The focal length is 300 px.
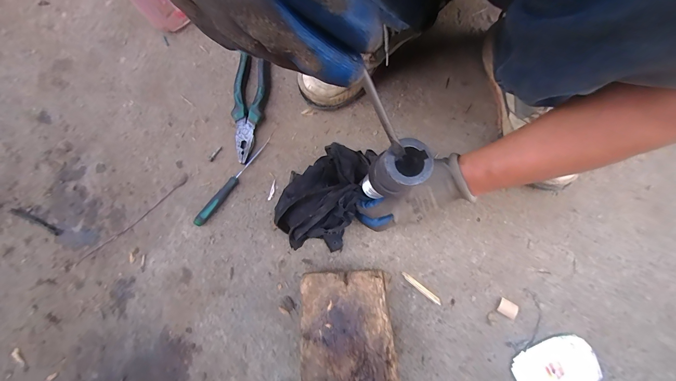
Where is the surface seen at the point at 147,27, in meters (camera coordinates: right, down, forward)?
(-0.325, -0.278, 0.505)

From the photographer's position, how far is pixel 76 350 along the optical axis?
1.329 ft

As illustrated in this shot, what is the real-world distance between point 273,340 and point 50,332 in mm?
315

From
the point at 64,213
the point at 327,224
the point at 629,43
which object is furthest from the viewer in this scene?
the point at 64,213

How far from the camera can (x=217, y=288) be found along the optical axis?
0.425 m

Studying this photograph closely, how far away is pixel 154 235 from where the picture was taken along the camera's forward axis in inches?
17.58

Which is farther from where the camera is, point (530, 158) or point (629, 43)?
point (530, 158)

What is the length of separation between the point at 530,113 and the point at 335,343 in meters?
0.407

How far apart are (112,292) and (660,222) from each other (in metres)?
0.830

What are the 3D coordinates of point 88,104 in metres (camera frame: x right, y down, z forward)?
(-0.412, -0.141, 0.488)

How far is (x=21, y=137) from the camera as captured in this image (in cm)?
48.8

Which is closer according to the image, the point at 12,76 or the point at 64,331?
the point at 64,331

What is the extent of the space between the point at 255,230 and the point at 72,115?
36.8cm

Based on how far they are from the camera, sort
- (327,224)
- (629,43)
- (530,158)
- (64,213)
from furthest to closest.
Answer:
(64,213) > (327,224) > (530,158) > (629,43)

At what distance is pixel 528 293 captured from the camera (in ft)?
1.381

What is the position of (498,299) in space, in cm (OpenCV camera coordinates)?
(22.9, 15.4, 41.9)

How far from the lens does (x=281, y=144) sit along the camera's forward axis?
0.480 meters

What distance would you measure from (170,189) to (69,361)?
0.861 feet

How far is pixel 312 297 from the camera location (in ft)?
1.186

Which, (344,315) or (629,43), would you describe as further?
(344,315)

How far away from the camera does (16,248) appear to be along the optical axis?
0.451m

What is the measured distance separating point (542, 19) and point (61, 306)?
25.13 inches

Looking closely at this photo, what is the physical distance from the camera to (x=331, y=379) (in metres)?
0.342
